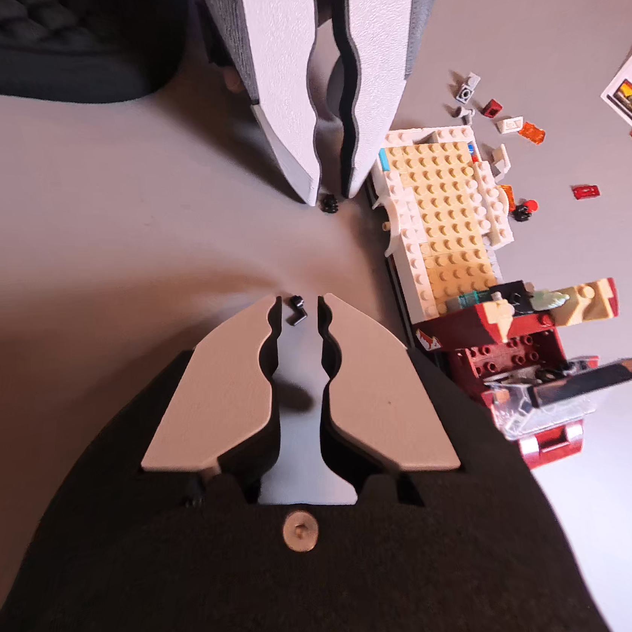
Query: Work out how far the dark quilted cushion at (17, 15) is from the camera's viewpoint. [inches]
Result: Somewhere near 5 inches.
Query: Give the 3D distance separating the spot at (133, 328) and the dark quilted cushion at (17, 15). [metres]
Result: Roughly 0.16 metres in a straight line.
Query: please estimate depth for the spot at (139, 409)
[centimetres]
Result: Its depth is about 7 centimetres.
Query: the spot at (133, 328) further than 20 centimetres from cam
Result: No
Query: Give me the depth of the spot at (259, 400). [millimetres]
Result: About 77 millimetres from the camera.
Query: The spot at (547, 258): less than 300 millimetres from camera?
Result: Yes
